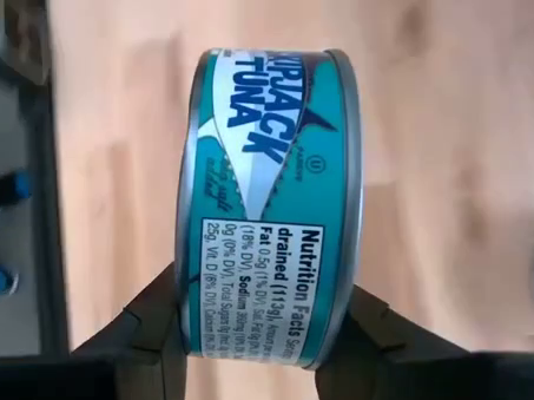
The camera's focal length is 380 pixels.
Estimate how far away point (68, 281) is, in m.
0.26
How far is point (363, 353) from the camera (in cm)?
6.7
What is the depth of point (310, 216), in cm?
7.0
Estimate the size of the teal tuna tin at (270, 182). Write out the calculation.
Physical span ≈ 6.7 cm
Edge pixels: (260, 361), (278, 51)
Span in the image = √((278 − 260)² + (361 − 51)²) = 311 px
